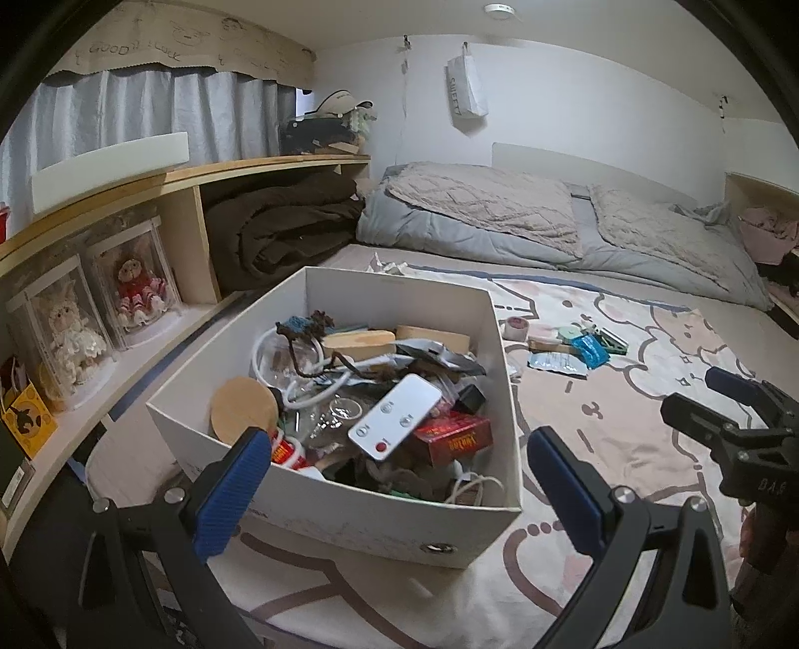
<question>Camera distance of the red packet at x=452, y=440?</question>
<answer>About 218 mm</answer>
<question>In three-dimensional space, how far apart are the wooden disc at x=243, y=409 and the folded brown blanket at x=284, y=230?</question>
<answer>About 468 mm</answer>
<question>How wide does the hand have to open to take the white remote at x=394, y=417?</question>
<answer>About 39 mm</answer>
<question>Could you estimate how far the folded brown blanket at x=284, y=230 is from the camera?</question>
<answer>About 591 mm</answer>
